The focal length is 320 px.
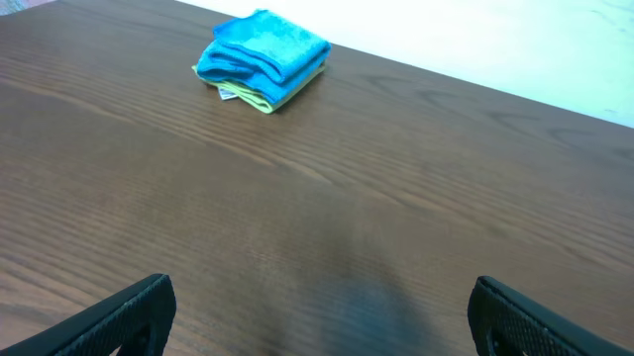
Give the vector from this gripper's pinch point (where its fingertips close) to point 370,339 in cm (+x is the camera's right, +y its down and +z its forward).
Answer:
(3.7, 7.8, 12.6)

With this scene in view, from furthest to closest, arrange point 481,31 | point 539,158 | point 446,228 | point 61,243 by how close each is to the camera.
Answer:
1. point 481,31
2. point 539,158
3. point 446,228
4. point 61,243

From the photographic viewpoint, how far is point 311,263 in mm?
256

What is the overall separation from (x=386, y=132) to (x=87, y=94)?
1.148ft

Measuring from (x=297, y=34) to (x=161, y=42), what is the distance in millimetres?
212

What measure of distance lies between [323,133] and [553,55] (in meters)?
0.428

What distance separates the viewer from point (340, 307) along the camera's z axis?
234 mm

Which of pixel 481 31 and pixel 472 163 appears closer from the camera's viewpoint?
pixel 472 163

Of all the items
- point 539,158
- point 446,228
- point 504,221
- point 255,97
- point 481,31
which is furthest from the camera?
point 481,31

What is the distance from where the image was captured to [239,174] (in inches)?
12.23

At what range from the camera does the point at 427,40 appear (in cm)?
55.1

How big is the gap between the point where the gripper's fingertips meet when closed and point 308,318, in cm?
14.5

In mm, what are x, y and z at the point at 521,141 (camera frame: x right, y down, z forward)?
(285, -52, 450)

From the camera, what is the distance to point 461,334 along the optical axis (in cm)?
23.5

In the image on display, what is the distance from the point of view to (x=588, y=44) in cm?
49.9

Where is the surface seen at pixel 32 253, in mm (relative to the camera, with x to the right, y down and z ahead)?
(-200, 52, 222)

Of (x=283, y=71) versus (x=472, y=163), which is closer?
(x=283, y=71)

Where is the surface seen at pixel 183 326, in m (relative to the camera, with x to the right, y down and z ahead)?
(-0.088, 0.096, 0.206)

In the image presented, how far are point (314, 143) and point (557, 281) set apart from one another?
26.8cm

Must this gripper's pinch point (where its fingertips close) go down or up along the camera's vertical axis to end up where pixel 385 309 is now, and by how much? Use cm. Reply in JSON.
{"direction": "down", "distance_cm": 6.4}

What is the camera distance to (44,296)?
0.671ft

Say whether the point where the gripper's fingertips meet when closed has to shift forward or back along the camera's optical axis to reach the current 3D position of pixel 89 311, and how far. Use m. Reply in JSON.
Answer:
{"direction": "back", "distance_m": 0.027}

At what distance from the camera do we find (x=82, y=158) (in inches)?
11.42

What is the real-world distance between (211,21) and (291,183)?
403 mm

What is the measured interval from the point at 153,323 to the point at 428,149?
1.202 feet

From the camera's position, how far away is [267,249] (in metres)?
0.258

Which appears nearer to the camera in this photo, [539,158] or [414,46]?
[539,158]
